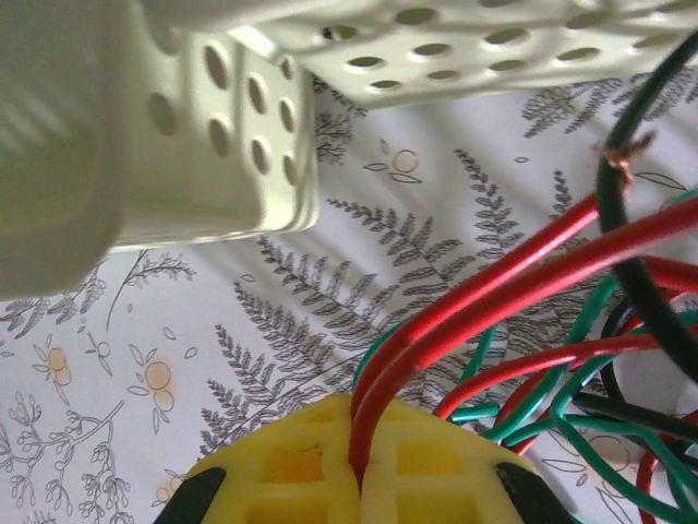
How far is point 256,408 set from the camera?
152 millimetres

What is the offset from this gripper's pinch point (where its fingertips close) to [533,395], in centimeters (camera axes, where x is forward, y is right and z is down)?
(1.9, 4.7, 0.1)

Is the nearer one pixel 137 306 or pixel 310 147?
pixel 310 147

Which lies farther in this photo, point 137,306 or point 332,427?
point 137,306

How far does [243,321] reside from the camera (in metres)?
0.153

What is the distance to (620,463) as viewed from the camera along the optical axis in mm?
113

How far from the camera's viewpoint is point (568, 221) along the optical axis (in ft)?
0.228

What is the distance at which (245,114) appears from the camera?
0.303 ft

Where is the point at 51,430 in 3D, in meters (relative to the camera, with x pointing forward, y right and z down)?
(0.189, -0.135, 0.075)

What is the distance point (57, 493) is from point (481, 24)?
0.793 feet

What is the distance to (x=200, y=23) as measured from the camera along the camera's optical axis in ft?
0.196

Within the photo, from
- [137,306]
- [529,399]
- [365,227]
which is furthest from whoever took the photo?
[137,306]

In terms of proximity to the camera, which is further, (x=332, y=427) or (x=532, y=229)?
(x=532, y=229)

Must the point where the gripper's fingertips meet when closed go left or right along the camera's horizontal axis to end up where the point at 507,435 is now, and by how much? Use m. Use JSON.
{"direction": "right", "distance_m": 0.041}

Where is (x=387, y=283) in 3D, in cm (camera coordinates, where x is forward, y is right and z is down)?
(13.4, 1.1, 0.6)

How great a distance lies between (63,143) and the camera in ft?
0.204

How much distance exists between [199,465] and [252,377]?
0.087m

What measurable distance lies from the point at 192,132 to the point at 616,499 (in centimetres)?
13.7

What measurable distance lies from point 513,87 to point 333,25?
0.062 meters

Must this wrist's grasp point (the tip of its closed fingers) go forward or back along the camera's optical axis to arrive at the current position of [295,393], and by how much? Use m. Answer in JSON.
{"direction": "forward", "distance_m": 0.052}

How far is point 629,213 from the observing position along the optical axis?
111mm

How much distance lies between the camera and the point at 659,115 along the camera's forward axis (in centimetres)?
10.8

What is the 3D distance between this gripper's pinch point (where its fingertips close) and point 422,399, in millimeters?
43

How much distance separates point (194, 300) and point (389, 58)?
0.370 feet

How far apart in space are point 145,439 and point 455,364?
129 millimetres

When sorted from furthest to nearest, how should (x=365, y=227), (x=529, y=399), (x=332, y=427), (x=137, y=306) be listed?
(x=137, y=306), (x=365, y=227), (x=529, y=399), (x=332, y=427)

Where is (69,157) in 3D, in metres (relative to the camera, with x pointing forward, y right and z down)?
(0.062, -0.042, -0.015)
